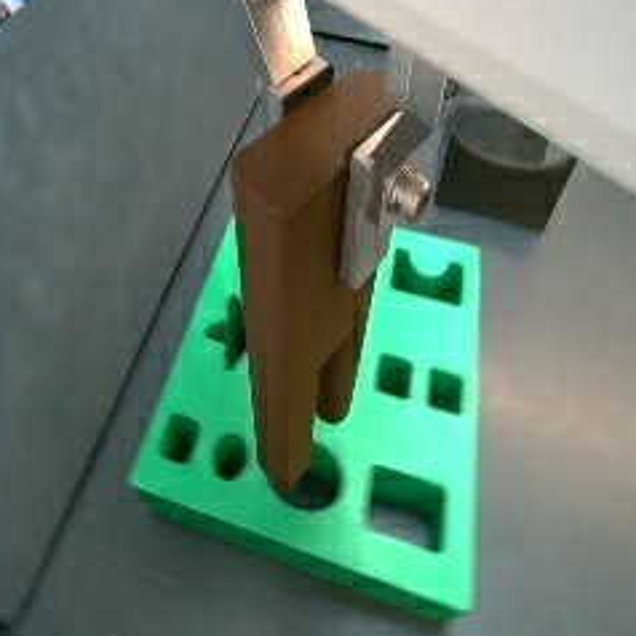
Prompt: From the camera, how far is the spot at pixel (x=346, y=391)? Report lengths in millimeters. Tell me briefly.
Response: The z-distance from the camera to the spot at pixel (x=346, y=391) is 224 mm.

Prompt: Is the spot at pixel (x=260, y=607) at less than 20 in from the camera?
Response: Yes.

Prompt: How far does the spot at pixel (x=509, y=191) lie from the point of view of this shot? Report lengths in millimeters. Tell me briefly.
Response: The distance between the lens and the spot at pixel (x=509, y=191) is 449 mm.

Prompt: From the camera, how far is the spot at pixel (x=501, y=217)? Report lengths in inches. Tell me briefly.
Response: In this image, the depth of the spot at pixel (x=501, y=217) is roughly 18.6 in.

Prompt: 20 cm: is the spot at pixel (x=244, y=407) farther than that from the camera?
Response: Yes.

